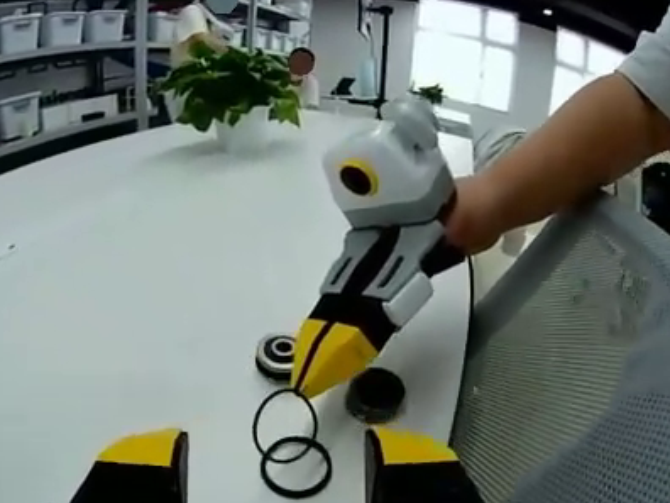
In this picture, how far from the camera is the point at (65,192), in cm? Estimated at 59.9cm.
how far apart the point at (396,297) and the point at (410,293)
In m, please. Looks like 0.009m.
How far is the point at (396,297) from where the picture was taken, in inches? Around 7.9in.
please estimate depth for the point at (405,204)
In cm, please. Around 22.3cm.
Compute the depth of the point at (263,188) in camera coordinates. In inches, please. Estimated at 25.7in.
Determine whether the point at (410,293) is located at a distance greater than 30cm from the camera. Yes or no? no
